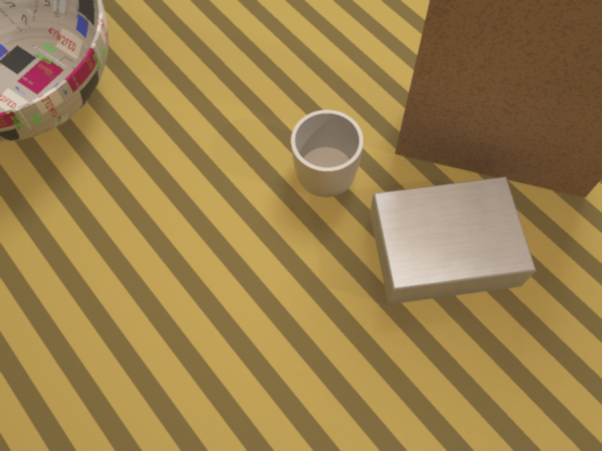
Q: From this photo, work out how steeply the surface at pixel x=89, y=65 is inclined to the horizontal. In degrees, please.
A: 87°.
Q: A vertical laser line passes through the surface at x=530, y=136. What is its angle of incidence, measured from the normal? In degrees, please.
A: 90°.
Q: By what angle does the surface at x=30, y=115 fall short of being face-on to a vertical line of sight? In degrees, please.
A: 85°.
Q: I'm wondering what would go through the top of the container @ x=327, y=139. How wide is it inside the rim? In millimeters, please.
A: 36 millimetres.
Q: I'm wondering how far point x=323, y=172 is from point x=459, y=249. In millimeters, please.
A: 83 millimetres.
